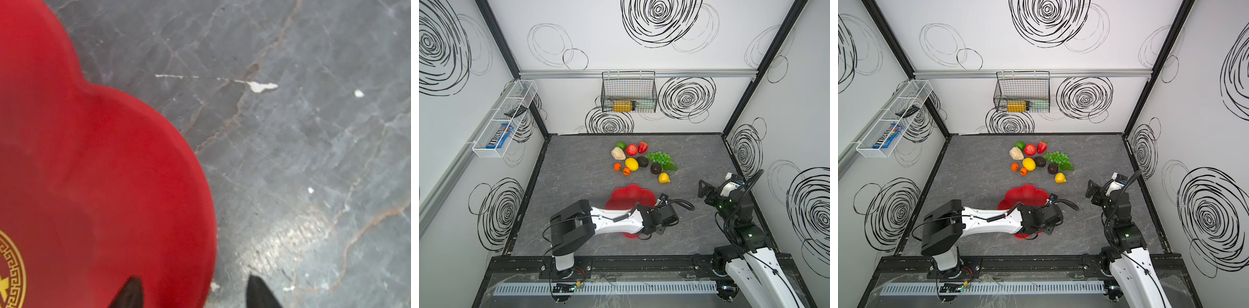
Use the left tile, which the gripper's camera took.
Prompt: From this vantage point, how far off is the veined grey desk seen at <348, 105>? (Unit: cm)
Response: about 14.7 cm

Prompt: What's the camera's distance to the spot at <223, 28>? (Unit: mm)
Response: about 142 mm

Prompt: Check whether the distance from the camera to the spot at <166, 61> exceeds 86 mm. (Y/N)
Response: Y

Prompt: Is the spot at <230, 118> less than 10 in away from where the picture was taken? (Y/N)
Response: Y

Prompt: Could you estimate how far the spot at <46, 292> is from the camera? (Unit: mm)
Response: about 130 mm

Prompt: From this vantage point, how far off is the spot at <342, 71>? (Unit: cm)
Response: about 14.7 cm

